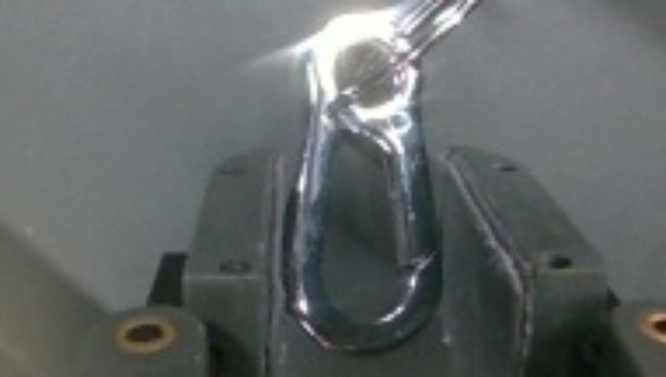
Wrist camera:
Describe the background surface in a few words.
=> Plain grey surface
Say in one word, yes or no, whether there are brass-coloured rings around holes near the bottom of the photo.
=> Yes
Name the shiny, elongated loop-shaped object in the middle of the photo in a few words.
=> A silver snap-hook clip
Range to the metal clip located at column 371, row 169? Round it. Reply in plain English.
=> The camera is 4 inches from the metal clip located at column 371, row 169.
